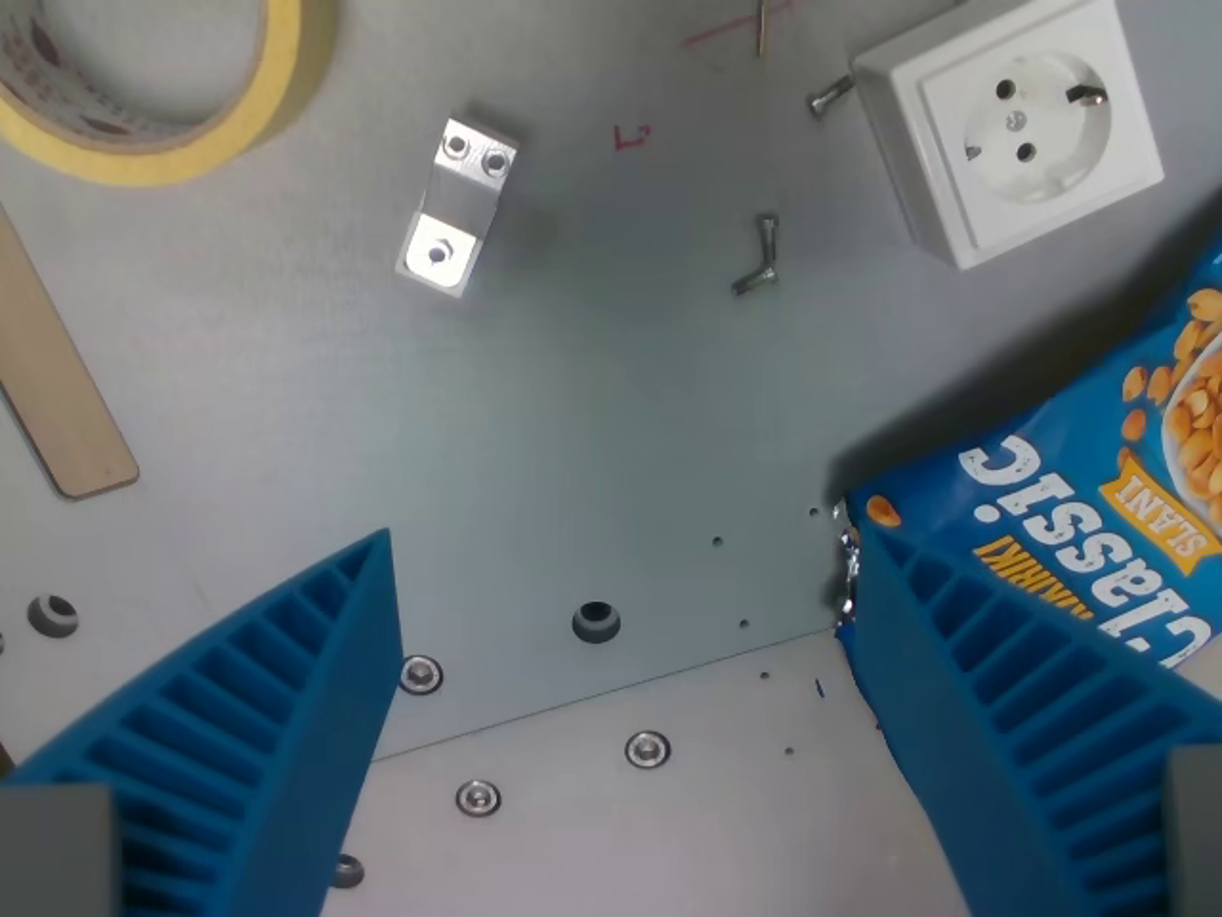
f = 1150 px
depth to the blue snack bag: 36.6 cm.
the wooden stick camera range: 38.5 cm.
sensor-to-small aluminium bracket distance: 35.0 cm.
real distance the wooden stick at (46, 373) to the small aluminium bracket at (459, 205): 15.3 cm.
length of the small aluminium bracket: 5.2 cm.
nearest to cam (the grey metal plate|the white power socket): The white power socket.
